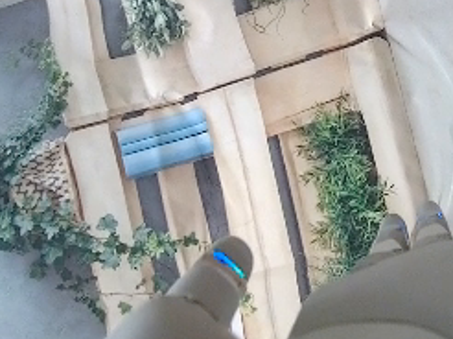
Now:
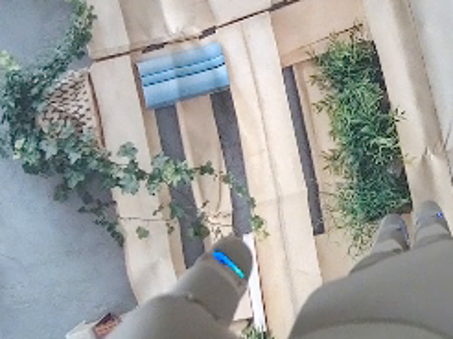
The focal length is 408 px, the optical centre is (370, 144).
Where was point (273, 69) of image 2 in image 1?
[258, 137]
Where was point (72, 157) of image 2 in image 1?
[49, 232]
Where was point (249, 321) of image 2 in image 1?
out of view
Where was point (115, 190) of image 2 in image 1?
[95, 265]
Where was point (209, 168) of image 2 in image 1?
[193, 239]
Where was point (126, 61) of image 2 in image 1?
[104, 130]
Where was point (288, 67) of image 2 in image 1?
[273, 136]
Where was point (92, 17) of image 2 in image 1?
[68, 84]
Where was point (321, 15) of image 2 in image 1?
[307, 83]
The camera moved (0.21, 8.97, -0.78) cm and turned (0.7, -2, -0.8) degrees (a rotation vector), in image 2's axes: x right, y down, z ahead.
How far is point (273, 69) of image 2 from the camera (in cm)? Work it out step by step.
In image 1: (258, 137)
Lens distortion: small, but non-square pixels can throw off triangulation
Estimated depth ≈ 54.7 cm
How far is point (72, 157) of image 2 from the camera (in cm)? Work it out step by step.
In image 1: (49, 232)
Lens distortion: small, but non-square pixels can throw off triangulation
Estimated depth ≈ 55.0 cm
